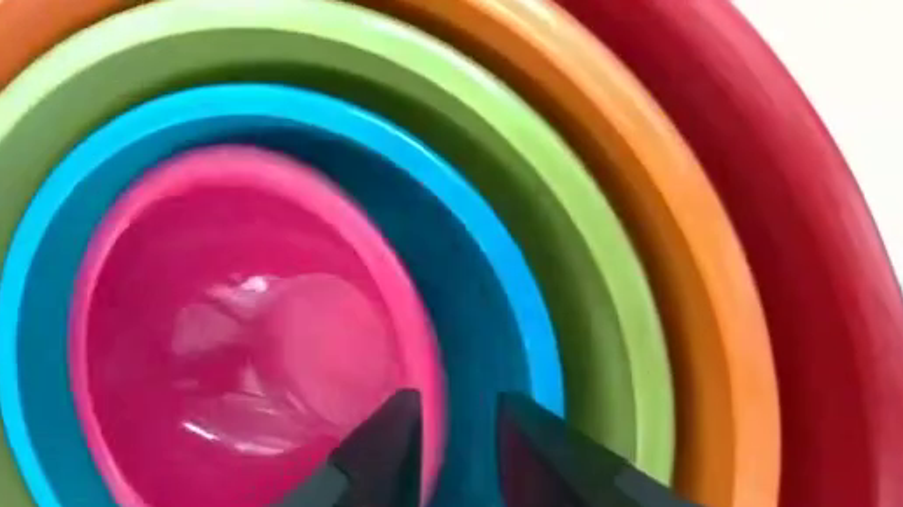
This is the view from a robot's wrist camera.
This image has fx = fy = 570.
Find: distance between gripper tips and the magenta-pink bowl @ (256, 350).
(a) 6.7 centimetres
(b) 17.3 centimetres
(c) 10.8 centimetres
(d) 4.2 centimetres
(a) 6.7 centimetres
